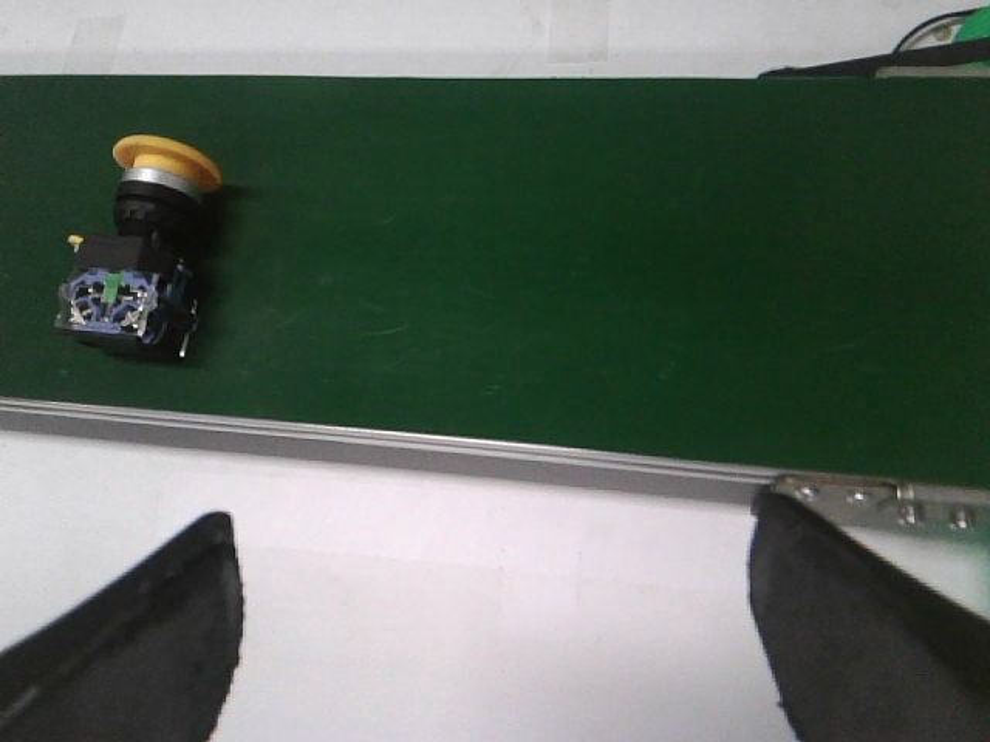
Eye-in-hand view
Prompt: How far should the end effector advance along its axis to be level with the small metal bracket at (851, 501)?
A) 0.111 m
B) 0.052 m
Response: A) 0.111 m

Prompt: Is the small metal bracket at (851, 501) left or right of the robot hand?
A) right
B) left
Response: A) right

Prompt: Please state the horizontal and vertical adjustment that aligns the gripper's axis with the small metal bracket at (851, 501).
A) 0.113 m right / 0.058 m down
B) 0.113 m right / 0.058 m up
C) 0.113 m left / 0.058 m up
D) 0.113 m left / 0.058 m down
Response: A) 0.113 m right / 0.058 m down

